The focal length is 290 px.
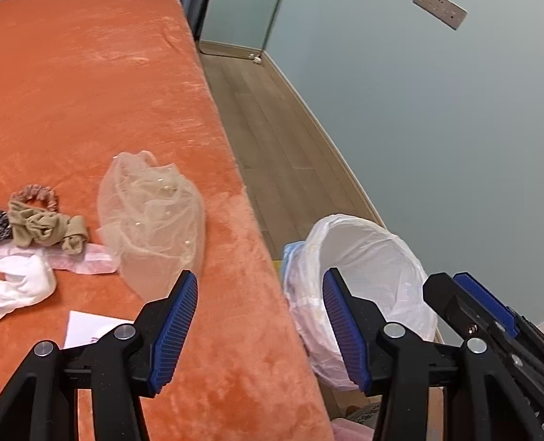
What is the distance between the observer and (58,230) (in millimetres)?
271

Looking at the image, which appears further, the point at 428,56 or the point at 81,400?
the point at 428,56

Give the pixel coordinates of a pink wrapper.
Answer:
(91, 263)

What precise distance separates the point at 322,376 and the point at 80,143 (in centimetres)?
50.0

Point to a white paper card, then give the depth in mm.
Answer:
[89,327], 254 mm

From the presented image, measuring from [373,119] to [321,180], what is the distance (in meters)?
0.37

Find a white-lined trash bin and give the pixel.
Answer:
(367, 265)

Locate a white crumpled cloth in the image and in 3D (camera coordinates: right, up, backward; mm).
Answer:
(15, 286), at (-273, -79, -219)

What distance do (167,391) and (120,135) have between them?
1.285ft

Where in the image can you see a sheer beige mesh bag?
(153, 217)

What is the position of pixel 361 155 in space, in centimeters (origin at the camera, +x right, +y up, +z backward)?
(41.0, 29.5, -128.0)

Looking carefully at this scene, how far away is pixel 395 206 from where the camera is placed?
1148 mm

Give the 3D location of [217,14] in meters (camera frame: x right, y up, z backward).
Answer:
(-0.356, 1.384, -1.604)

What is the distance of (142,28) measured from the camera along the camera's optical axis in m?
0.69

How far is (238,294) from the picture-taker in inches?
13.76

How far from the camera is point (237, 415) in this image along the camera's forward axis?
260mm

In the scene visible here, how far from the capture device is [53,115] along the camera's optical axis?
396mm

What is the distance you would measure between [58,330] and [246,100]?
1.52 meters

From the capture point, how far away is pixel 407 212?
1.09 meters

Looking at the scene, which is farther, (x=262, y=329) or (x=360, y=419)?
(x=360, y=419)

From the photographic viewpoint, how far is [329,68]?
1.36 m

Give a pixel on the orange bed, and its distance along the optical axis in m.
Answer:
(44, 118), 0.384 m

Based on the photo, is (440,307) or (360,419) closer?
(440,307)
